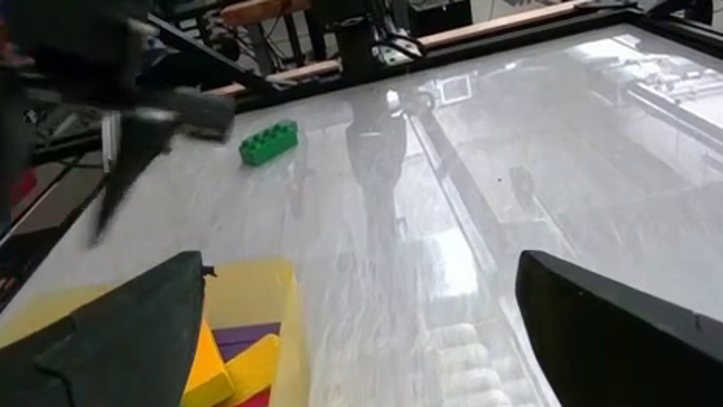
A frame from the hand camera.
### ok so the point at (293, 194) and the point at (694, 20), which one is further away from the camera in this shot
a. the point at (293, 194)
b. the point at (694, 20)
b.

### Give the depth of the point at (381, 67) relative to the camera.
a. 1398 mm
b. 747 mm
b.

### Which sits closer to the camera, the point at (56, 218) or the point at (353, 250), in this frame?
a. the point at (56, 218)
b. the point at (353, 250)
b.

### Tell me the distance between the point at (694, 20) and the point at (649, 274).
a. 475 mm
b. 241 mm
a.

### Estimate how far from the lens the point at (649, 274) is.
a. 330 mm
b. 670 mm
a.

### Camera distance of the point at (507, 252)?
a. 374 mm
b. 177 mm
a.

